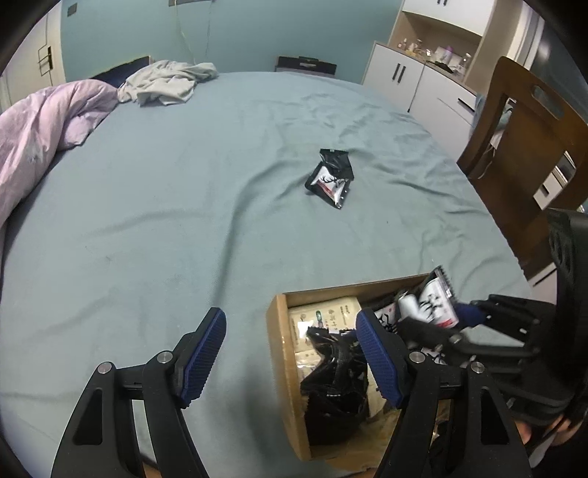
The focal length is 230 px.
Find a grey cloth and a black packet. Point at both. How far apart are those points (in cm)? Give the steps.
Grey cloth: pixel (168, 82), depth ~ 43.6 cm
Black packet: pixel (329, 179), depth ~ 31.6 cm
Difference in the image plane ~ 55.2 cm
Depth difference = 43.6 - 31.6 = 12.0 cm
Straight-line distance = sqrt(difference in the image plane**2 + depth difference**2) = sqrt(55.2**2 + 12.0**2) = 56.5 cm
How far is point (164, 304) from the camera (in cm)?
21.1
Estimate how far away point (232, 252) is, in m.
0.26
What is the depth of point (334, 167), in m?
0.34
